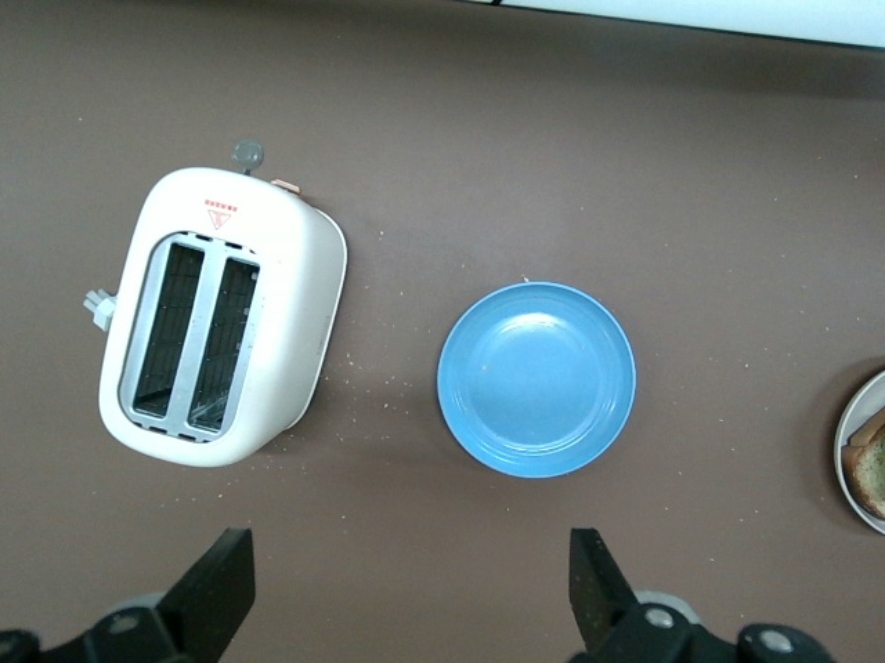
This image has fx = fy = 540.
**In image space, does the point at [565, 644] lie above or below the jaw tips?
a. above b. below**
b

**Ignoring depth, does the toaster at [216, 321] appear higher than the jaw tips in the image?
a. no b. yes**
b

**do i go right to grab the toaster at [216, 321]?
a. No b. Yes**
a

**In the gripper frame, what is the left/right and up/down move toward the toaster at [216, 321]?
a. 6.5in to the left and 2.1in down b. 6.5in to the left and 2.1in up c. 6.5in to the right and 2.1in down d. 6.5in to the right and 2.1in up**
b

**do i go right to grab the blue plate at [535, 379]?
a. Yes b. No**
a

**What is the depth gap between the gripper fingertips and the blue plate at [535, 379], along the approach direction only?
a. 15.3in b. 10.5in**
a

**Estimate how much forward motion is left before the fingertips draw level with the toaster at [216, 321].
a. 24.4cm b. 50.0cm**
a

